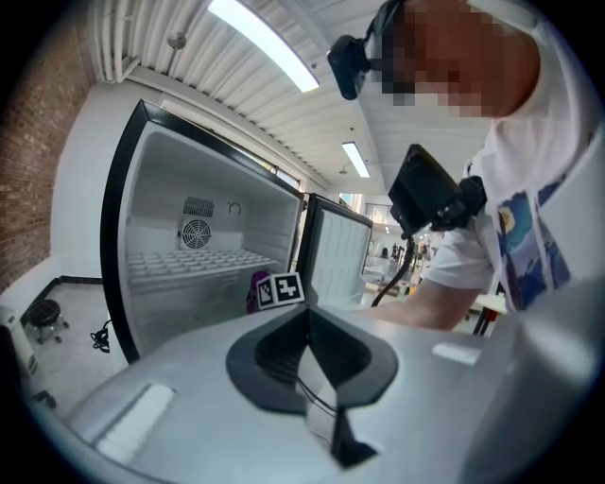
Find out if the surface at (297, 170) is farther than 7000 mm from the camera No.
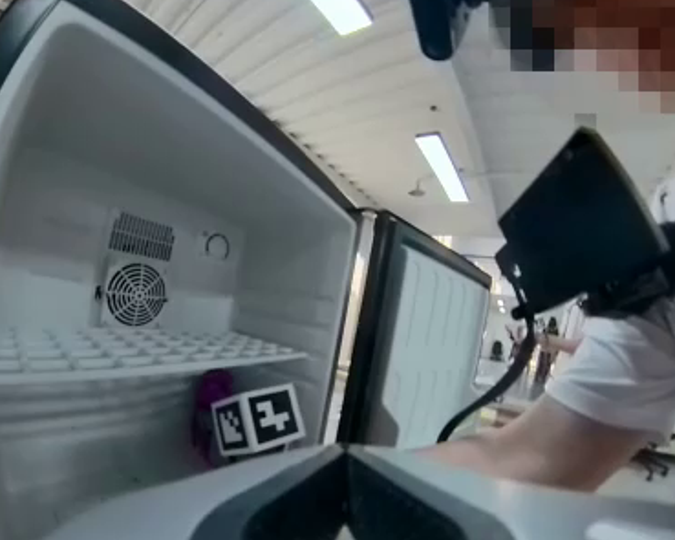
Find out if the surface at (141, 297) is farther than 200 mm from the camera Yes.
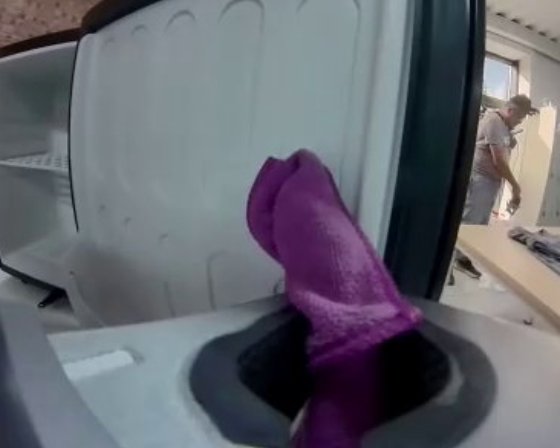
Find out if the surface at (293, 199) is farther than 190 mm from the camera No.
